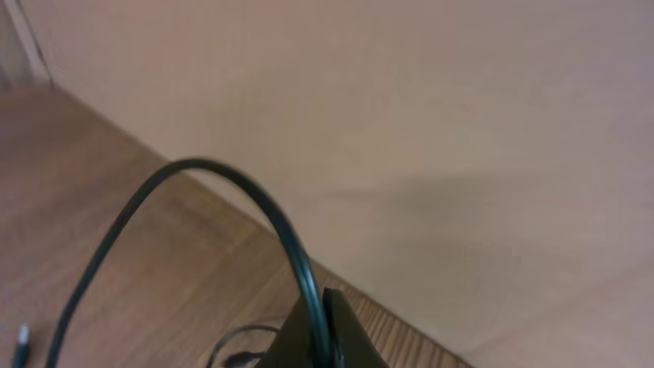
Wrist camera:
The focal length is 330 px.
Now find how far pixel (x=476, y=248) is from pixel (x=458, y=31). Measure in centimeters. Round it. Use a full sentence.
From pixel (x=458, y=31) to pixel (x=476, y=248) it is 14 cm.
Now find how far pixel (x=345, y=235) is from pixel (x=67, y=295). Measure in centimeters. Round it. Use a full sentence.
From pixel (x=67, y=295) to pixel (x=345, y=235) it is 25 cm.
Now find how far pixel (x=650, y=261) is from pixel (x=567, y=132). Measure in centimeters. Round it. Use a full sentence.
From pixel (x=567, y=132) to pixel (x=650, y=261) it is 9 cm.
